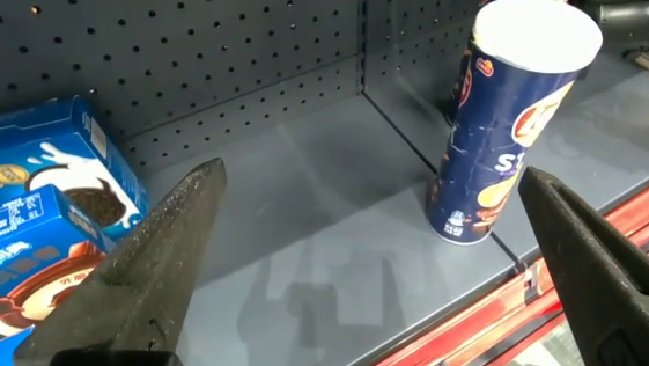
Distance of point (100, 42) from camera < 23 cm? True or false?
false
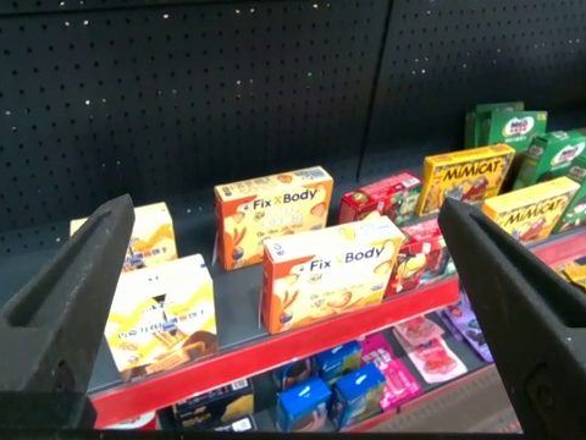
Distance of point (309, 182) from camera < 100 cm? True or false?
true
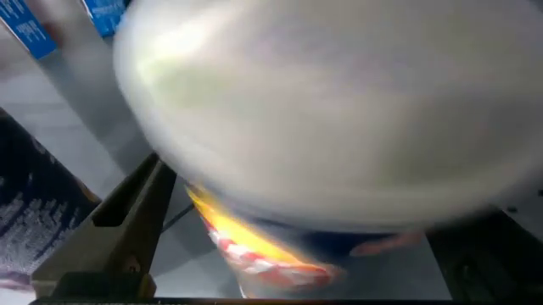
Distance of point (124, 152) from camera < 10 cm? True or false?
false
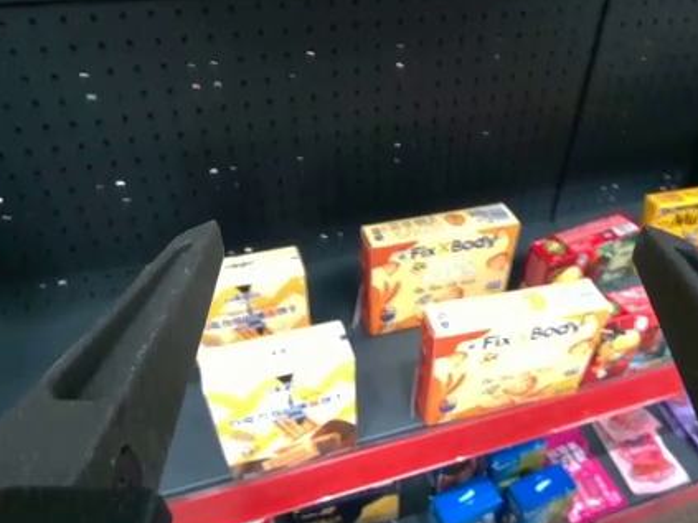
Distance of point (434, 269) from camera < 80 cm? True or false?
true
